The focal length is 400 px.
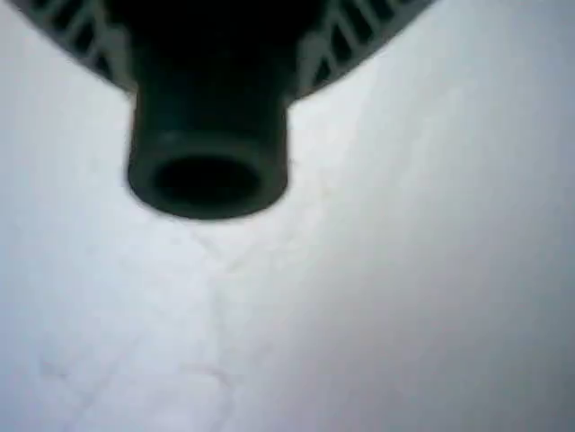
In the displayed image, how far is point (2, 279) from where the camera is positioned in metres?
0.201

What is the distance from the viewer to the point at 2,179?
19.9cm

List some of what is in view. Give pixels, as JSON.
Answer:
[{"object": "black sleeve", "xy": [208, 153]}]
